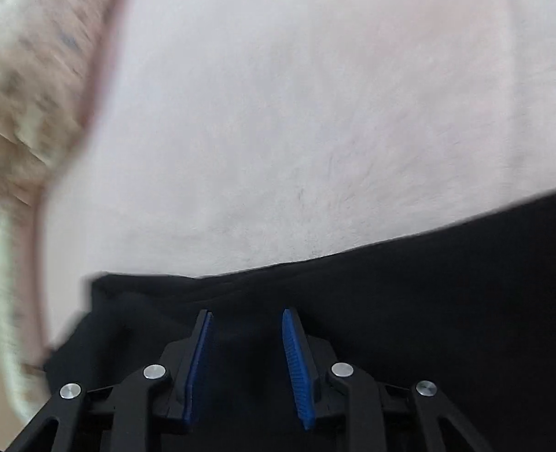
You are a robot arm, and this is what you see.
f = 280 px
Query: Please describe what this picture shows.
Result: Two dark gripper fingers with blue inner edges are positioned over a piece of black fabric lying on a pale, slightly mottled surface, with a blurred patterned area at the left.
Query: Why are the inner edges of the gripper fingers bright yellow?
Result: They are blue, not yellow.
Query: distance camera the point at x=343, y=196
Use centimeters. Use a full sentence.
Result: From the viewpoint of this photo, the point at x=343, y=196 is 13.3 centimetres away.
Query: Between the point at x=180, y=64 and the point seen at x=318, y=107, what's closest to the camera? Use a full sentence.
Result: Measured from the camera, the closer of the point at x=180, y=64 and the point seen at x=318, y=107 is the point seen at x=318, y=107.
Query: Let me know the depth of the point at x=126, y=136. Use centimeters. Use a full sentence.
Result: The point at x=126, y=136 appears at a camera distance of 26.7 centimetres.
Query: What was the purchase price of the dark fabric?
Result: The photo cannot show that.
